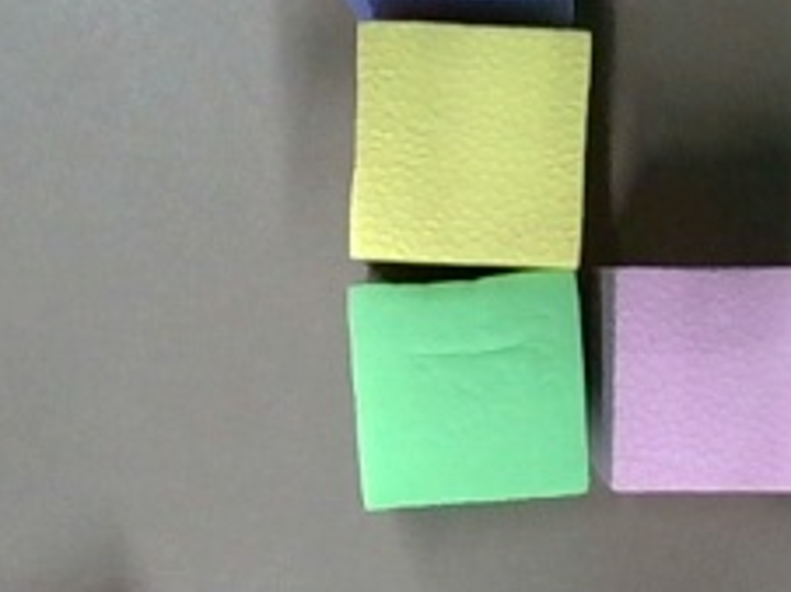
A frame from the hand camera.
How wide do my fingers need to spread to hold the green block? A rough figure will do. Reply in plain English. The green block has a width of 2 inches.
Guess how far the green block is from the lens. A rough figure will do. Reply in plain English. Seen from the camera, the green block lies at a depth of 14 inches.
